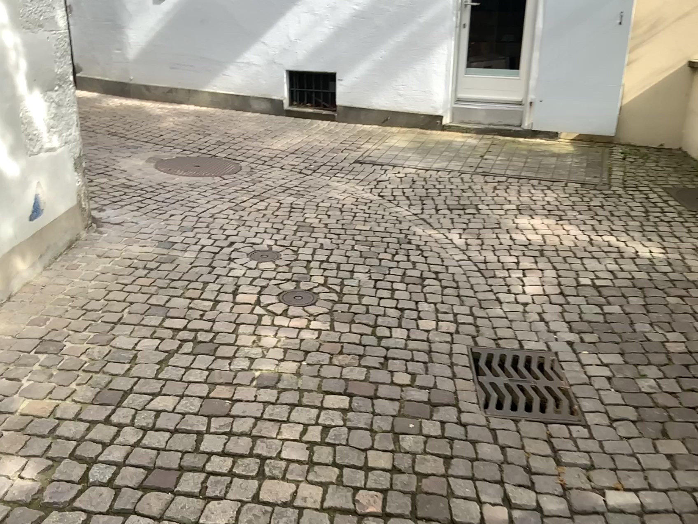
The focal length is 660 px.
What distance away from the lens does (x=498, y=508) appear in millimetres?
2018

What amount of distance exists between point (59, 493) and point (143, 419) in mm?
406

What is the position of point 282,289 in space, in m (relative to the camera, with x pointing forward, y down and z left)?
(3.44, 0.14, 0.35)

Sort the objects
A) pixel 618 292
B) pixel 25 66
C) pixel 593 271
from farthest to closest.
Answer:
pixel 593 271
pixel 618 292
pixel 25 66

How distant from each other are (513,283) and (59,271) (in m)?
2.46

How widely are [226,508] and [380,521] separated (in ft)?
1.50

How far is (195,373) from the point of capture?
8.70ft

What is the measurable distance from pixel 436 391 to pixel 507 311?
89 cm

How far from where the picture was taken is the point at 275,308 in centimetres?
324

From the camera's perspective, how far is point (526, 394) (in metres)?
2.65

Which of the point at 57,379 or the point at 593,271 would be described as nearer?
the point at 57,379

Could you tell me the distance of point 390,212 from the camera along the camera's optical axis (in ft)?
15.6

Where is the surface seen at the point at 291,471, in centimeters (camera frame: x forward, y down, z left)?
(213, 68, 19)

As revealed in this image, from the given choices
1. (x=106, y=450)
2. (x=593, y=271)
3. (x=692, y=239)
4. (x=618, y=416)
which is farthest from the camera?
(x=692, y=239)

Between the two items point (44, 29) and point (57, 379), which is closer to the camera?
point (57, 379)

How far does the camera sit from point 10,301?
311cm

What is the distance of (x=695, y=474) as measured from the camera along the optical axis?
218 cm

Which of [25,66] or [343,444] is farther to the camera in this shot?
[25,66]

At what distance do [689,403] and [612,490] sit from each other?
0.70 meters

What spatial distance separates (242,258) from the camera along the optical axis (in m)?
3.81

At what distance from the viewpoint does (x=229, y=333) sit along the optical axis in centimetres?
298

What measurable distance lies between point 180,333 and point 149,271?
2.47 ft

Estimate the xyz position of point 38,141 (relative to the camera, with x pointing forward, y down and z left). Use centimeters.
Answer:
(332, -61, 156)
